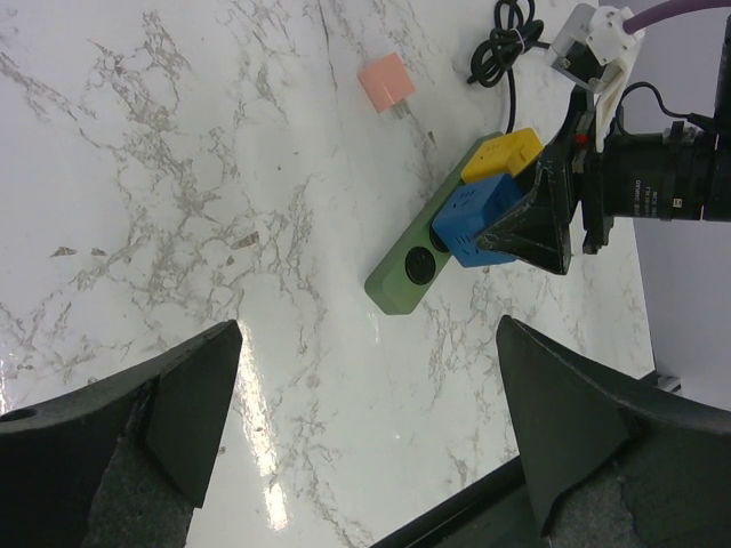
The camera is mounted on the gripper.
Which way does the green power strip have to go in the picture to reach the yellow plug? Up or down?
=> up
In the image, to move the pink cube at (386, 82) to the green power strip, is the direction down or up?
=> down
Is the pink cube at (386, 82) too wide for fingers limited to a 6.5 cm opening? True or false?
=> False
If the yellow plug were picked up and set down at the pink cube at (386, 82), which way would it have moved across the image: left or right?
=> left
